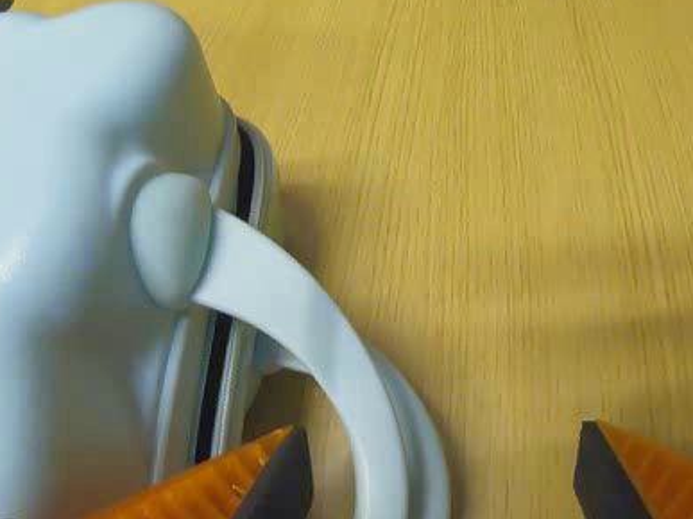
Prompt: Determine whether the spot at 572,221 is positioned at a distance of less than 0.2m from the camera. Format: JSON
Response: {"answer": false}

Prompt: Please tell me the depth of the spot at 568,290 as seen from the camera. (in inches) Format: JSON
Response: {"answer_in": 9.4}

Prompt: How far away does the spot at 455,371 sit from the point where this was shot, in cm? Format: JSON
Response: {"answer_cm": 22.7}

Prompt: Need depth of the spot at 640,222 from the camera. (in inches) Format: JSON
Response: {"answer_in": 9.8}

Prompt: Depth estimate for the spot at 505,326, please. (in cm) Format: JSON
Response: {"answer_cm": 23.4}

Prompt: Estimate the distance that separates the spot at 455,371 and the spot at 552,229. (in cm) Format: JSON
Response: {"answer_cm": 9.0}

